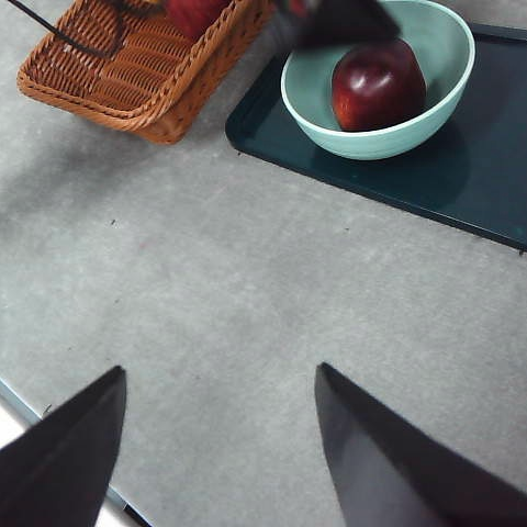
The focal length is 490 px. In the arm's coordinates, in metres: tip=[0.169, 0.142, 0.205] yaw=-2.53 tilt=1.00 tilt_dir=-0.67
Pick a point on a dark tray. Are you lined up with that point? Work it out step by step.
Dark tray: at (484, 178)
Going straight down, the gripper lands at: (352, 488)
Error right in the picture ≈ 0.109 m
Error up in the picture ≈ 0.176 m
Picture right, in the arm's axes = (cos(yaw), sin(yaw)) = (cos(-2.53), sin(-2.53)) = (-0.819, -0.574)
Picture up, in the arm's axes = (-sin(yaw), cos(yaw)) = (0.574, -0.819)
Move = error right × picture right + error up × picture up = 0.109 × (-0.819, -0.574) + 0.176 × (0.574, -0.819) = (0.012, -0.207) m
Goal = tip + move = (0.169, 0.142) + (0.012, -0.207) = (0.181, -0.065) m
Length of the move = √(0.012² + (-0.207)²) = 0.207 m
Lined up (within 0.02 m)? 0.207 ≥ 0.02, so no
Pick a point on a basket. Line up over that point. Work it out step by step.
Basket: at (139, 92)
Going straight down, the gripper lands at: (352, 488)
Error right in the picture ≈ -0.150 m
Error up in the picture ≈ 0.354 m
Picture right, in the arm's axes = (cos(yaw), sin(yaw)) = (cos(-2.53), sin(-2.53)) = (-0.819, -0.574)
Picture up, in the arm's axes = (-sin(yaw), cos(yaw)) = (0.574, -0.819)
Move = error right × picture right + error up × picture up = -0.150 × (-0.819, -0.574) + 0.354 × (0.574, -0.819) = (0.326, -0.204) m
Goal = tip + move = (0.169, 0.142) + (0.326, -0.204) = (0.495, -0.062) m
Length of the move = √(0.326² + (-0.204)²) = 0.385 m
Lined up already (within 0.02 m)? 0.385 ≥ 0.02, so no
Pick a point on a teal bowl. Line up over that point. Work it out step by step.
Teal bowl: at (440, 38)
Going straight down, the gripper lands at: (352, 488)
Error right in the picture ≈ 0.103 m
Error up in the picture ≈ 0.261 m
Picture right, in the arm's axes = (cos(yaw), sin(yaw)) = (cos(-2.53), sin(-2.53)) = (-0.819, -0.574)
Picture up, in the arm's axes = (-sin(yaw), cos(yaw)) = (0.574, -0.819)
Move = error right × picture right + error up × picture up = 0.103 × (-0.819, -0.574) + 0.261 × (0.574, -0.819) = (0.065, -0.273) m
Goal = tip + move = (0.169, 0.142) + (0.065, -0.273) = (0.234, -0.131) m
Length of the move = √(0.065² + (-0.273)²) = 0.281 m
Lined up already (within 0.02 m)? 0.281 ≥ 0.02, so no
